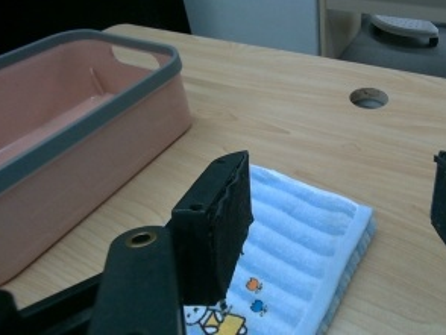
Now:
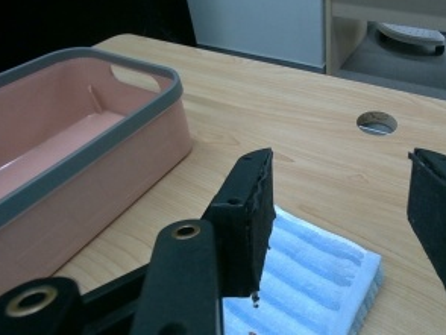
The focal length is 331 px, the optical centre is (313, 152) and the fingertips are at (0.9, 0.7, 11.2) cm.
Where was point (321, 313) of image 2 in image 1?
[316, 259]
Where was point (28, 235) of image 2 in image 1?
[41, 194]
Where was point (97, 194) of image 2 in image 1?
[104, 161]
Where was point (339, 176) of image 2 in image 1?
[332, 145]
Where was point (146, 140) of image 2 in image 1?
[148, 111]
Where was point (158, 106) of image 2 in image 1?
[159, 79]
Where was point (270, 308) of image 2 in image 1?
[270, 257]
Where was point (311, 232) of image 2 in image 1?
[307, 191]
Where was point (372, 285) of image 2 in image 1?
[364, 234]
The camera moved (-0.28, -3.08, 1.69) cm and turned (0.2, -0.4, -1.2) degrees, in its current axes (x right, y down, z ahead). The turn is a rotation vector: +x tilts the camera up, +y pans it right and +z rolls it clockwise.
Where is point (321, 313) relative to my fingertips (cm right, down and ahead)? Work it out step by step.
In image 1: (316, 259)
Lens distortion: small
With the camera's turn undone = (316, 259) rotated by (-0.2, 0.4, 1.2) degrees = (316, 260)
Disparity in y = 260 - 313 = -53 px
Pixels from centre = 260 - 152 = 108 px
Depth = (focal length * move down - pixels from centre * move ahead) / disparity = (331 * (-3.08) - 108 * 1.69) / (-53) = (-1019.48 - 182.52) / (-53) = -1202 / (-53) = 22.7 cm
Right of the camera = (x - centre x) * depth / focal length = (321 - 313) * 22.7 / 331 = 0.5 cm
Down from the camera = (y - centre y) * depth / focal length = (313 - 152) * 22.7 / 331 = 11.0 cm
Offset = (right, down, depth) - fingertips = (0.5, 11.0, 22.7) - (0.9, 0.7, 11.2) = (-0.4, 10.3, 11.5) cm
If I closed now, would that point be between the fingertips? no
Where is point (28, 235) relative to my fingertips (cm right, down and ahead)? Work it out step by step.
In image 1: (41, 194)
Lens distortion: small
With the camera's turn undone = (41, 194) rotated by (-0.2, 0.4, 1.2) degrees = (44, 189)
Disparity in y = 189 - 235 = -46 px
Pixels from centre = 189 - 152 = 37 px
Depth = (focal length * move down - pixels from centre * move ahead) / disparity = (331 * (-3.08) - 37 * 1.69) / (-46) = (-1019.48 - 62.53) / (-46) = -1082.01 / (-46) = 23.5 cm
Right of the camera: about -20.5 cm
Down from the camera: about 6.0 cm
Offset = (right, down, depth) - fingertips = (-20.5, 6.0, 23.5) - (0.9, 0.7, 11.2) = (-21.4, 5.3, 12.3) cm
If I closed now, would that point be between the fingertips? no
